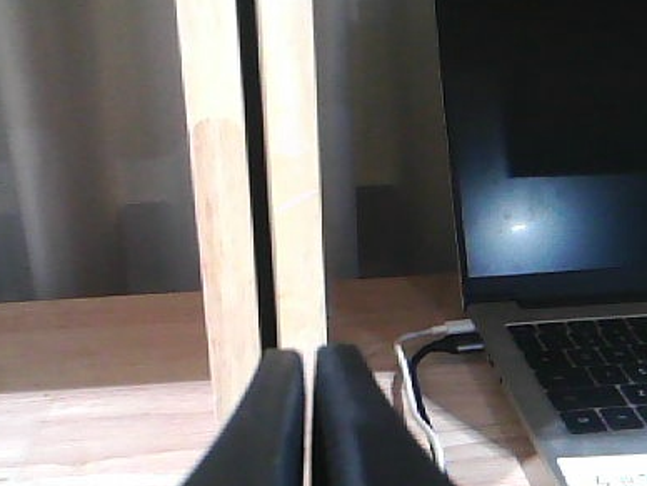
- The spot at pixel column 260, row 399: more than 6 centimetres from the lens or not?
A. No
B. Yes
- B
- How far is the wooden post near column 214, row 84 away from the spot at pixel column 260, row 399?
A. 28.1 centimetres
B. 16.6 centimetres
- B
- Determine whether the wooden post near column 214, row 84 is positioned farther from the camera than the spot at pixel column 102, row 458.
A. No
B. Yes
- A
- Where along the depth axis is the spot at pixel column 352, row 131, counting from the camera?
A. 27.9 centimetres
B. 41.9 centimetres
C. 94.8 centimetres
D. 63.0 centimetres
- D
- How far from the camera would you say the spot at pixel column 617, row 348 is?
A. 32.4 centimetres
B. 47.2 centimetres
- B
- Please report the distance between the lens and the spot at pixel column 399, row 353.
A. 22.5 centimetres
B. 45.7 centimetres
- B
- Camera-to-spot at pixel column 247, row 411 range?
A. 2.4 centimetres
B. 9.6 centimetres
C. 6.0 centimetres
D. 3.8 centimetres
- B
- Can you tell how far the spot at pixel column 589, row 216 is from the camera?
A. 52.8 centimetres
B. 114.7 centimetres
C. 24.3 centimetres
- A
